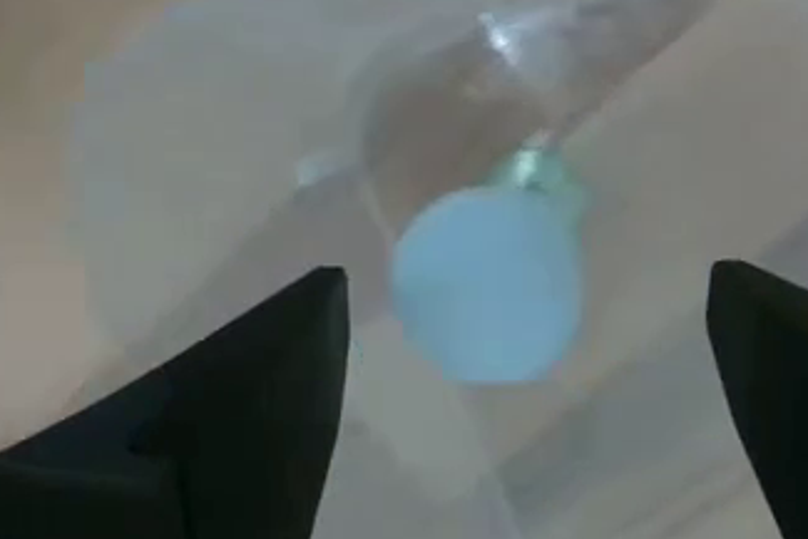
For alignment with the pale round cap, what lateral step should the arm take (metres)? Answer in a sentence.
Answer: Lining my fingers up with the pale round cap takes a sideways move of 0.005 m to the left.
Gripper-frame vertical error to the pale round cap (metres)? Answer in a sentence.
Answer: In the gripper's frame, the pale round cap sits relative to its pointing line, up or down, at 0.003 m up.
